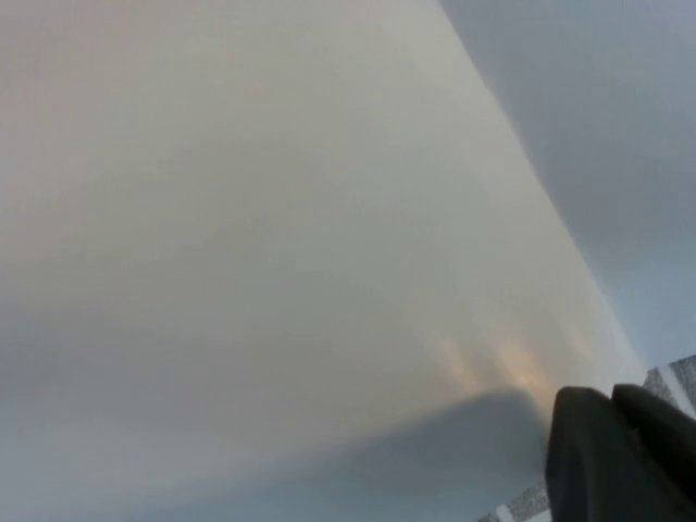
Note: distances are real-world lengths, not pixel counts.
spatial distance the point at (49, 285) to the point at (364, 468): 0.094 m
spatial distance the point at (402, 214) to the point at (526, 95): 0.042 m
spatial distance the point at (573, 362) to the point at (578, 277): 0.021 m
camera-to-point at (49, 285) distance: 0.174 m
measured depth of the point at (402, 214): 0.165 m
